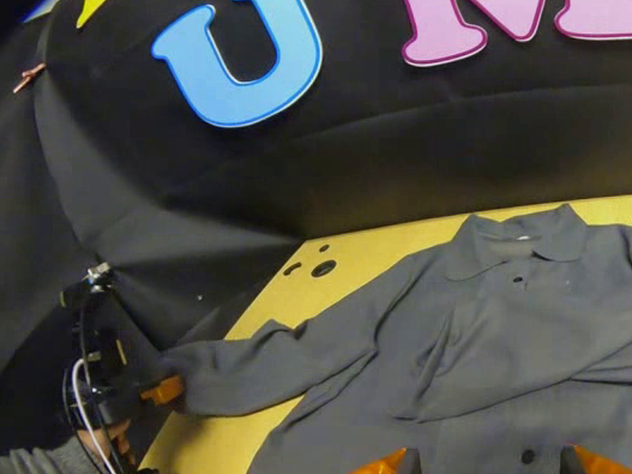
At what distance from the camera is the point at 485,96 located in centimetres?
49.3

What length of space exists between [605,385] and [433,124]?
486mm

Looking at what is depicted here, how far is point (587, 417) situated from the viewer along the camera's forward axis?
0.769ft

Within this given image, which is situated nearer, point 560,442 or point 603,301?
point 560,442

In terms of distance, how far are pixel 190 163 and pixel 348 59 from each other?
1.367 ft

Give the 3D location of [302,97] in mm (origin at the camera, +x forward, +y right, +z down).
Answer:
(617, -42, -261)

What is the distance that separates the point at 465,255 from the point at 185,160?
0.613 metres

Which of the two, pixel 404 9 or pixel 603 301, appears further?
pixel 404 9

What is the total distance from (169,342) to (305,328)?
0.605 meters

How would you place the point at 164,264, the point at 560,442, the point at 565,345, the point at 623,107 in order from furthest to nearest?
1. the point at 164,264
2. the point at 623,107
3. the point at 565,345
4. the point at 560,442

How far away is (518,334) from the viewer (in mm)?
356

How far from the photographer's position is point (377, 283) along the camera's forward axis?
23.49 inches

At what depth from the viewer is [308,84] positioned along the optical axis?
23.06 inches

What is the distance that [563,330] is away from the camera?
0.317 metres

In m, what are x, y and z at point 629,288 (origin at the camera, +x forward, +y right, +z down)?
(0.308, 0.331, 0.056)

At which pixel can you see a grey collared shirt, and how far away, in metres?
(535, 354), 0.314 metres

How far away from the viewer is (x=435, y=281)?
551 millimetres

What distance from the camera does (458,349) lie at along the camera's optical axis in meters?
0.387
